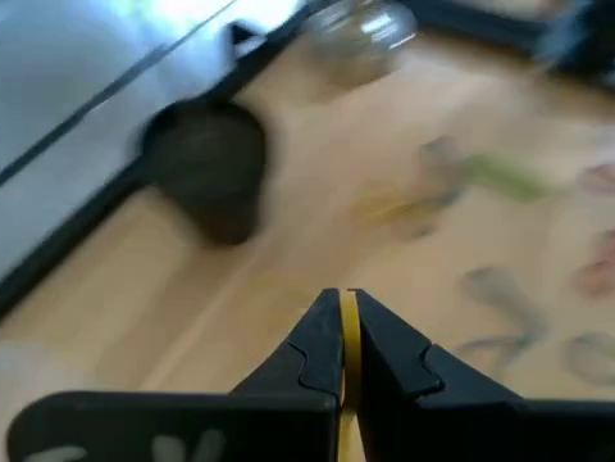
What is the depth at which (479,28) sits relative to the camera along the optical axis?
559mm

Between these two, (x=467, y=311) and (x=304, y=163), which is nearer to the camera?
(x=467, y=311)

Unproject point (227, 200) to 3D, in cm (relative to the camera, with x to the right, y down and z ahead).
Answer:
(-6.1, -2.3, 31.4)

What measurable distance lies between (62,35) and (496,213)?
7.485 feet

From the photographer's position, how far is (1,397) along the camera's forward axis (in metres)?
0.318

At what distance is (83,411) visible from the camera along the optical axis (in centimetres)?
3.4

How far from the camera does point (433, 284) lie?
0.370 metres

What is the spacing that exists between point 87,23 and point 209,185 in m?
2.215

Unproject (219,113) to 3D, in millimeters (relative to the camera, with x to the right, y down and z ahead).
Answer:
(-79, -105, 371)

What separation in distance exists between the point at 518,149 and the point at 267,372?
47.0cm

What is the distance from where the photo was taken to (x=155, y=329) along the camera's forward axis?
0.348 metres

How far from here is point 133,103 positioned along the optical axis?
170.4 cm

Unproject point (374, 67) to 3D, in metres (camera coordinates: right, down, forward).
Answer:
(0.083, -0.202, 0.518)

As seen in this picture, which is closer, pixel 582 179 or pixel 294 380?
pixel 294 380

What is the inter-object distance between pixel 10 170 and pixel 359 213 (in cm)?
159.8

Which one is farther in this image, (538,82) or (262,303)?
(538,82)

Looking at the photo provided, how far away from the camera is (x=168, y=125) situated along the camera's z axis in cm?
35.9

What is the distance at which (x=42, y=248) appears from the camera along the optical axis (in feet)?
1.225

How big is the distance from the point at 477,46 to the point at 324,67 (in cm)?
21.1

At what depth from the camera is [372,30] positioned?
0.511 meters

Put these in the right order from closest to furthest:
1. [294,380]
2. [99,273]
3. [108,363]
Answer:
[294,380]
[108,363]
[99,273]

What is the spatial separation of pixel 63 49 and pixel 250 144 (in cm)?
204.8

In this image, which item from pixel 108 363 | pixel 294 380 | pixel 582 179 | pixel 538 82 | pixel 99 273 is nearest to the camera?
pixel 294 380
